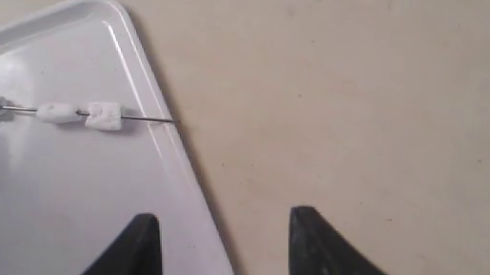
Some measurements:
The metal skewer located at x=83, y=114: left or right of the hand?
left
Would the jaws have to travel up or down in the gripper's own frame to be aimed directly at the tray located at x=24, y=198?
down
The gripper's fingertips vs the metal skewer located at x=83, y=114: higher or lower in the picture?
lower
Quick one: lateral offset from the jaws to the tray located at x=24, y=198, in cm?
14.2 cm to the left
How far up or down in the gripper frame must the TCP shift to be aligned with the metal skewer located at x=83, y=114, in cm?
4.8 cm down
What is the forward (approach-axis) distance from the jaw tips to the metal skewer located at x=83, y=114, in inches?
9.3 in
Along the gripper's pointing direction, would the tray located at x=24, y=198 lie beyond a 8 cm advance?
yes
